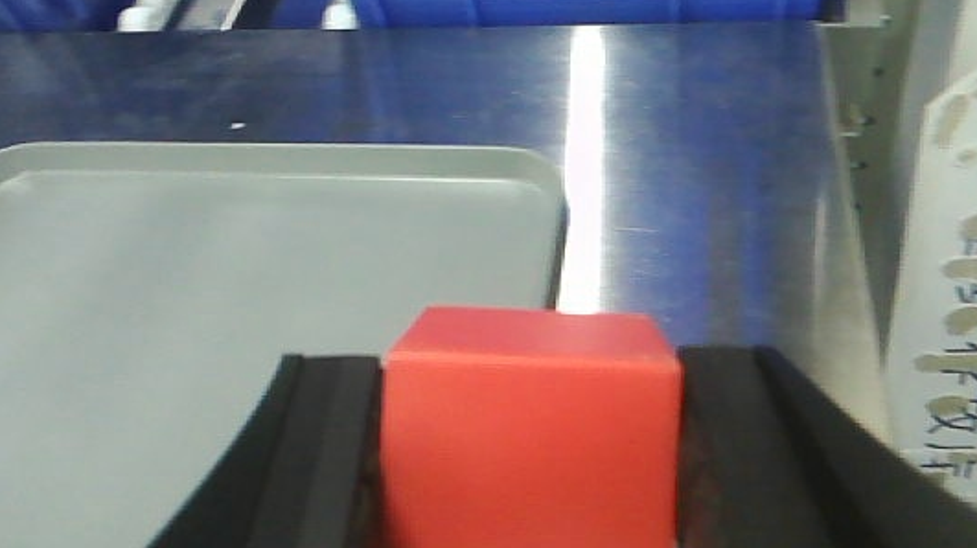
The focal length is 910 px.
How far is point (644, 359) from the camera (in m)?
0.102
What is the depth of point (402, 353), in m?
0.101
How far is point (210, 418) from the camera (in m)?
0.391
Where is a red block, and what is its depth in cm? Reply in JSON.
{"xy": [528, 444], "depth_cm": 10.1}
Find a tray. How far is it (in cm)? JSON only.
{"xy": [127, 287], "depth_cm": 46.0}
